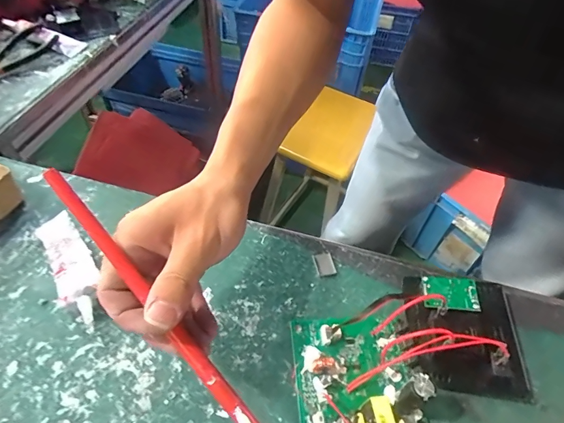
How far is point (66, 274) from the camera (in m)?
0.312
